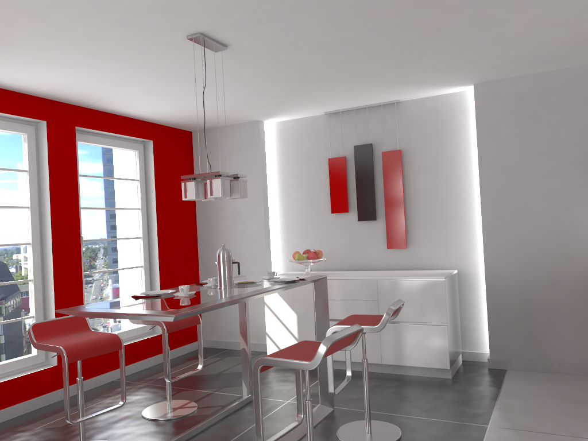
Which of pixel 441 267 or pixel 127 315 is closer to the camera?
pixel 127 315

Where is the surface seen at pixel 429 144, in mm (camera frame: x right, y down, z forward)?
(1351, -751, 5066)

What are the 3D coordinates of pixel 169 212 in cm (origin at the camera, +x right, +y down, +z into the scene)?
(-140, -9, 573)

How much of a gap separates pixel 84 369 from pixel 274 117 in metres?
3.17

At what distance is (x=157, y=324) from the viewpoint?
374cm

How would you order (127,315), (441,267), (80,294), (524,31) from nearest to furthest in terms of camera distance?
(127,315), (524,31), (80,294), (441,267)

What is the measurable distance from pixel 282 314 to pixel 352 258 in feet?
3.24

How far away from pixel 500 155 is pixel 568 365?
1888mm

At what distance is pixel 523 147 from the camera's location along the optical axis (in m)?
4.48

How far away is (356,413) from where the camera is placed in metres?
3.69

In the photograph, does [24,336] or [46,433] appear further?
[24,336]

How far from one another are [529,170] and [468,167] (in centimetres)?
58

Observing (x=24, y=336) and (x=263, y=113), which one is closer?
(x=24, y=336)

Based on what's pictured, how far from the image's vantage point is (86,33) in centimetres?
306

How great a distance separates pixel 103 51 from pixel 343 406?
3.04m

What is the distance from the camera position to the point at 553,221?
14.4ft

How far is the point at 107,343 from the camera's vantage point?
3194 millimetres

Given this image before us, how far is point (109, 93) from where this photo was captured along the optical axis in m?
4.36

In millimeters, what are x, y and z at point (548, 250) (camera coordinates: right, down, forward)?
(2200, 256, 4400)

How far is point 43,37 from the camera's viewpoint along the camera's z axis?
310 cm

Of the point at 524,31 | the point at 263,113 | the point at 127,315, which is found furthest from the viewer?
the point at 263,113

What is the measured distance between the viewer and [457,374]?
450 cm

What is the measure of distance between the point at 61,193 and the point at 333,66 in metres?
2.60
